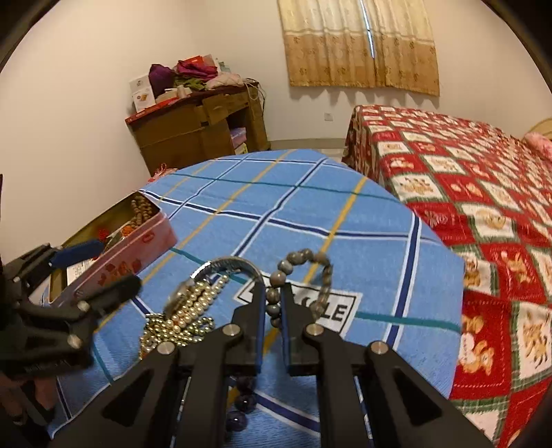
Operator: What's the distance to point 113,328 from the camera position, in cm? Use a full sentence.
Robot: The range from the camera to point 113,328 is 15.9 cm.
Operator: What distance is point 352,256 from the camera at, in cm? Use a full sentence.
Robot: Point 352,256 has a depth from the camera of 16.9 cm.
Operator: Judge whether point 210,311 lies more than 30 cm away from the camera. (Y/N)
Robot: N.
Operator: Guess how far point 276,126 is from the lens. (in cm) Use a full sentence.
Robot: Point 276,126 appears at a camera distance of 205.3 cm.
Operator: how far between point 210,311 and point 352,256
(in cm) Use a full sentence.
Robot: Measured in 3D, the distance from point 210,311 to point 352,256 is 12.9 cm.
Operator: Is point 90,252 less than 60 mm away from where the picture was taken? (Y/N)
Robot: N.
